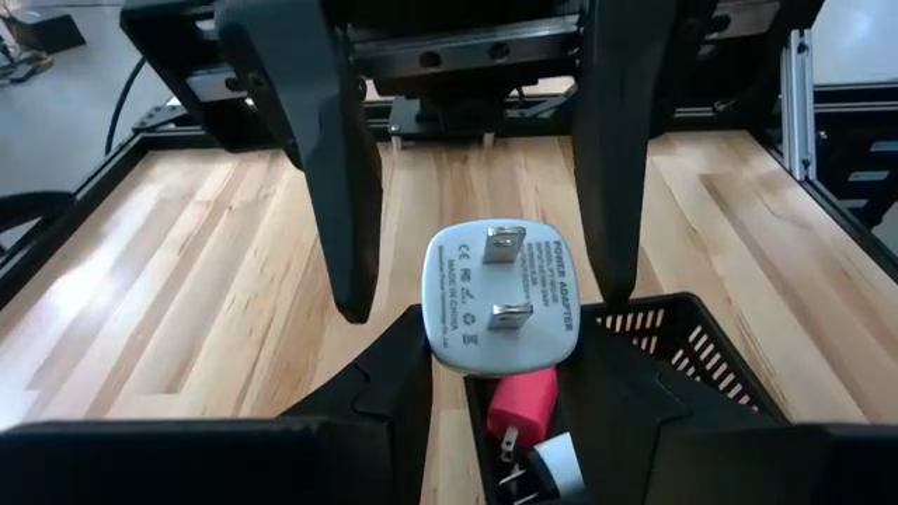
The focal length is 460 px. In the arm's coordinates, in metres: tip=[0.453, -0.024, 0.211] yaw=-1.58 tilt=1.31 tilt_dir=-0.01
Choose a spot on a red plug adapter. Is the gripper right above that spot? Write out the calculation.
Red plug adapter: at (522, 406)
Where the gripper would land: (493, 335)
Error right in the image ≈ 0.026 m
Error up in the image ≈ 0.086 m (measured in the arm's xy plane; from this camera angle, the point appears below the landing spot)
Image right, in the arm's axes = (cos(yaw), sin(yaw)) = (cos(-1.58), sin(-1.58)) = (-0.009, -1.000)
Image up, in the arm's axes = (-sin(yaw), cos(yaw)) = (1.000, -0.009)
Move = error right · image right + error up · image up = 0.026 · (-0.009, -1.000) + 0.086 · (1.000, -0.009) = (0.086, -0.027) m
Goal = tip + move = (0.453, -0.024) + (0.086, -0.027) = (0.539, -0.051) m
Distance to move = √(0.086² + (-0.027)²) = 0.090 m
Lined up (within 0.02 m)? 0.090 ≥ 0.02, so no
